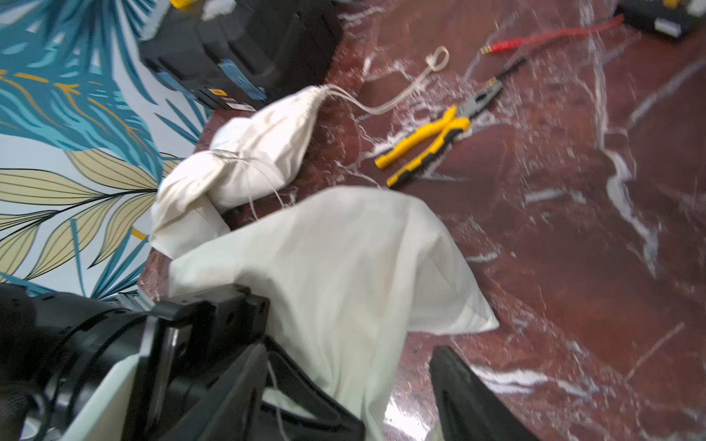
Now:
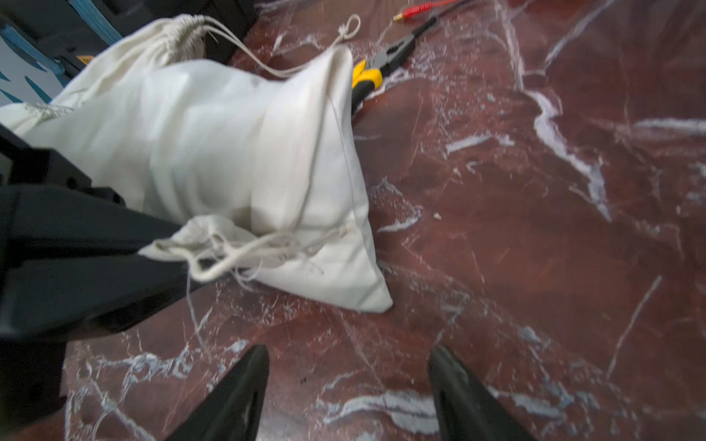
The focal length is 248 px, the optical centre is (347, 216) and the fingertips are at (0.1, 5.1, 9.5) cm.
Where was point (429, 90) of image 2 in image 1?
[513, 138]
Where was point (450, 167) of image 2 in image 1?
[527, 215]
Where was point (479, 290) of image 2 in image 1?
[541, 313]
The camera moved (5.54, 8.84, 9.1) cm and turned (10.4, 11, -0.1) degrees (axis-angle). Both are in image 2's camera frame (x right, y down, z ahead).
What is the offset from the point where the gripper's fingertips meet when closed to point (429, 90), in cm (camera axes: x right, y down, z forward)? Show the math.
In image 1: (513, 138)
Lens distortion: small
Corrected for the turn = (513, 138) rotated by (-10.4, -11, 0.1) degrees = (447, 191)
Parallax in y = 191 - 90 = 101 px
Pixels from centre = 191 - 216 = -25 px
Depth = (focal length × move down - pixels from centre × move ahead) / parallax = (248 × 8.84 - (-25) × 9.1) / 101 = (2192.32 - (-227.5)) / 101 = 2419.82 / 101 = 24.0 cm
Right of the camera ≈ 8.0 cm
Down from the camera ≈ -11.3 cm
Offset = (right, down, depth) - fingertips = (8.0, -11.3, 24.0) - (0.1, 5.1, 9.5) = (7.9, -16.4, 14.5) cm
Between the fingers? no
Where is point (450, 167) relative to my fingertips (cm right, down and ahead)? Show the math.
In image 1: (527, 215)
Lens distortion: small
Corrected for the turn = (527, 215) rotated by (-10.4, -11, 0.1) degrees = (464, 258)
Parallax in y = 258 - 167 = 91 px
Pixels from centre = 258 - 216 = 42 px
Depth = (focal length × move down - pixels from centre × move ahead) / parallax = (248 × 8.84 - 42 × 9.1) / 91 = (2192.32 - 382.2) / 91 = 1810.12 / 91 = 19.9 cm
Right of the camera ≈ 8.3 cm
Down from the camera ≈ -3.7 cm
Offset = (right, down, depth) - fingertips = (8.3, -3.7, 19.9) - (0.1, 5.1, 9.5) = (8.2, -8.8, 10.4) cm
Between the fingers? no
